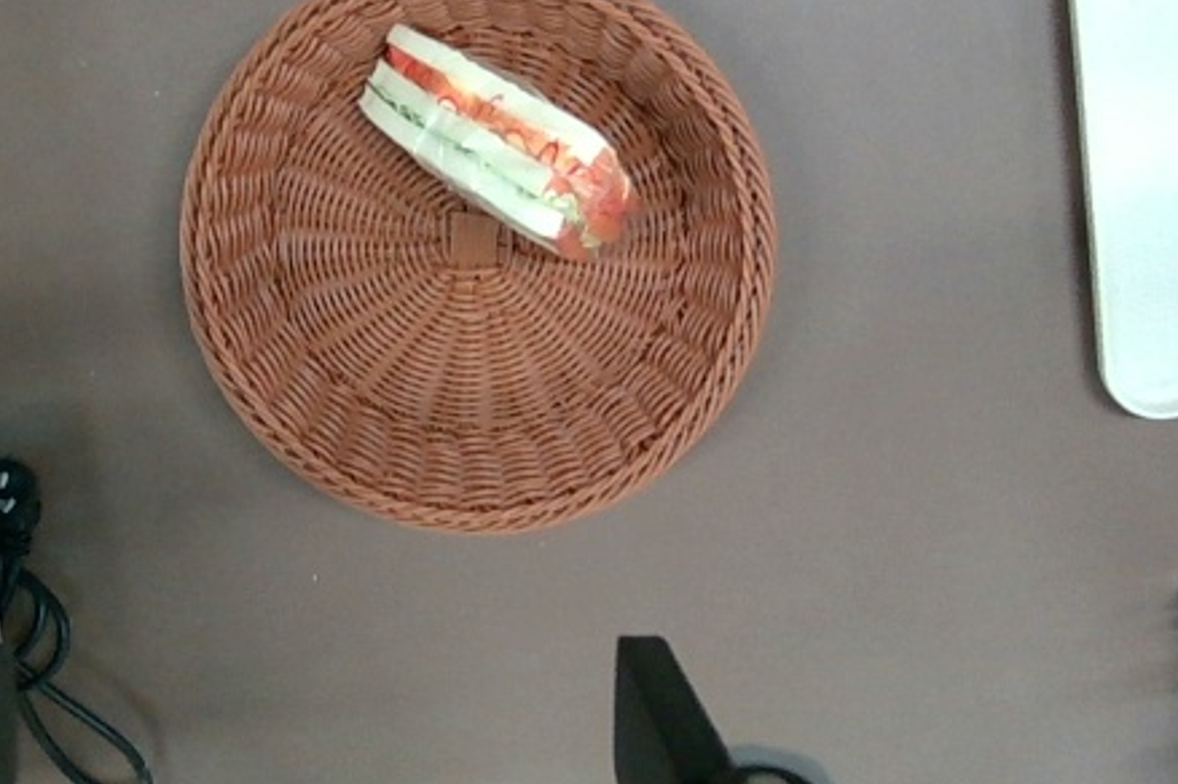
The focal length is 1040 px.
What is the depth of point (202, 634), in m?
0.611
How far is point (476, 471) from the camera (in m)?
0.559
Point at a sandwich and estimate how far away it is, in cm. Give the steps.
Position in the image: (500, 138)
Endpoints: (465, 193), (530, 89)
Apparent span = √((530 - 465)² + (193 - 89)²) = 123 px
Actual span ≈ 5.5 cm
Distance = focal length · actual span / apparent span = 1040 · 5.5 / 123 = 46.5 cm
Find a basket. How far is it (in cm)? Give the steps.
Position in the image: (299, 404)
Endpoints: (181, 240), (776, 240)
Apparent span = 776 - 181 = 595 px
Actual span ≈ 29.4 cm
Distance = focal length · actual span / apparent span = 1040 · 29.4 / 595 = 51.4 cm
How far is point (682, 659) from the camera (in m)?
0.606
